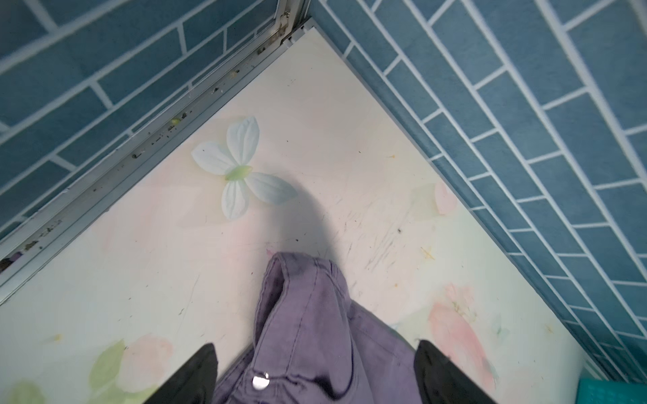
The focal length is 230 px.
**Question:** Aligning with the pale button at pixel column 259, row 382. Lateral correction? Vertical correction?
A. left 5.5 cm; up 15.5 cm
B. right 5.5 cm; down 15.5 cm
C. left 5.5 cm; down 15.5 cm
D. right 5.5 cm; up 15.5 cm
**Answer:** C. left 5.5 cm; down 15.5 cm

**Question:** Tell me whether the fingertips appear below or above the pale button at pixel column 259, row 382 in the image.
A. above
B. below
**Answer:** A. above

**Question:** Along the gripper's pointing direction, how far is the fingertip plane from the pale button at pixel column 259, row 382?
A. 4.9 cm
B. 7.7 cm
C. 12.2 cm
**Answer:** B. 7.7 cm

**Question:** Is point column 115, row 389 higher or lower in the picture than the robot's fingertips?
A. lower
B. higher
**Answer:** A. lower

